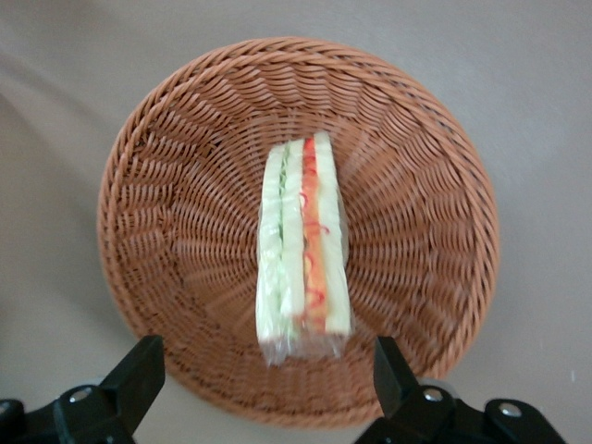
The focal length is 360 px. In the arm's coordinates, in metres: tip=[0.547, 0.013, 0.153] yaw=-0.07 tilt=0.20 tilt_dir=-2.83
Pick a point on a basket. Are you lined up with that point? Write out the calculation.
Basket: at (179, 199)
Going straight down, the gripper lands at: (281, 321)
Offset right in the image ≈ -0.117 m
Offset up in the image ≈ 0.040 m
Image right, in the arm's axes = (cos(yaw), sin(yaw)) = (cos(-0.07), sin(-0.07)) = (0.998, -0.070)
Image up, in the arm's axes = (-sin(yaw), cos(yaw)) = (0.070, 0.998)
Move = offset right × image right + offset up × image up = -0.117 × (0.998, -0.070) + 0.040 × (0.070, 0.998) = (-0.114, 0.048) m
New position = tip + move = (0.547, 0.013) + (-0.114, 0.048) = (0.433, 0.061) m
Distance to move = √((-0.114)² + 0.048²) = 0.124 m
Lined up (within 0.02 m)? 0.124 ≥ 0.02, so no
